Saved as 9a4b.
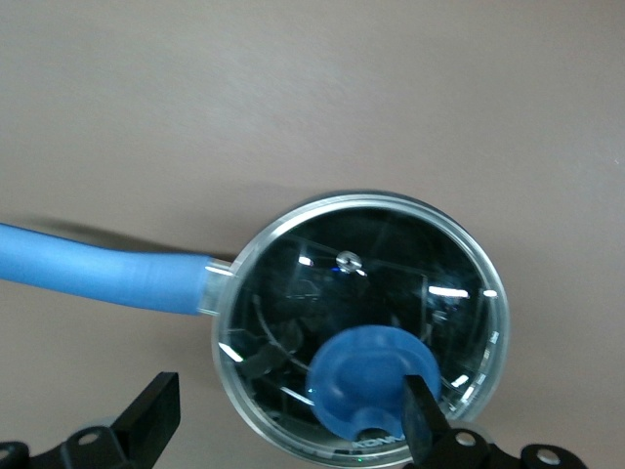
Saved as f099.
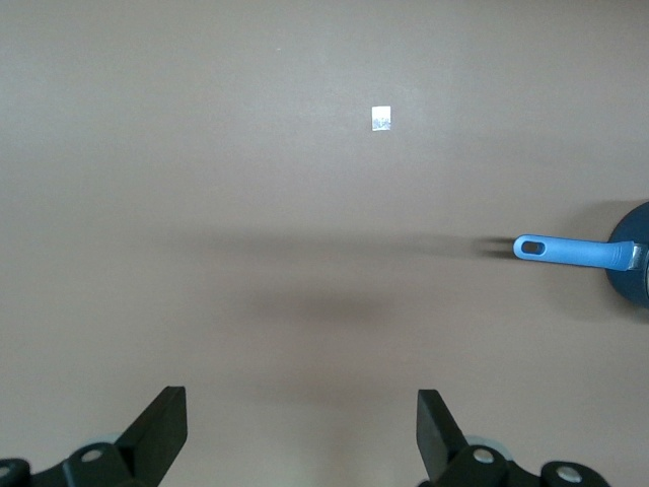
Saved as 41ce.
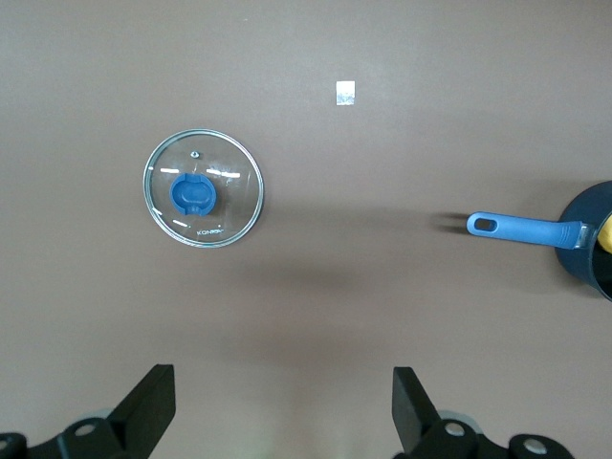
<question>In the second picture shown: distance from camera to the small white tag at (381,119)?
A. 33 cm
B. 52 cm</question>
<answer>B</answer>
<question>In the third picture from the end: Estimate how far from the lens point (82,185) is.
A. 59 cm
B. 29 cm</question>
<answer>B</answer>
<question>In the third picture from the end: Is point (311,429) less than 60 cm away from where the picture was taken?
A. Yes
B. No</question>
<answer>A</answer>
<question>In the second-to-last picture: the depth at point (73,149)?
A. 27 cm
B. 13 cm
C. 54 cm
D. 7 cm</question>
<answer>C</answer>
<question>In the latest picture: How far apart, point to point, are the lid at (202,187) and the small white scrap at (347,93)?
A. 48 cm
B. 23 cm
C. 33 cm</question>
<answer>B</answer>
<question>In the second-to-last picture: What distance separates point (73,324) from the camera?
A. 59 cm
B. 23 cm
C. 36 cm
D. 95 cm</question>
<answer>A</answer>
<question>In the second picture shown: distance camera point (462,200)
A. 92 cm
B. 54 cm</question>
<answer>B</answer>
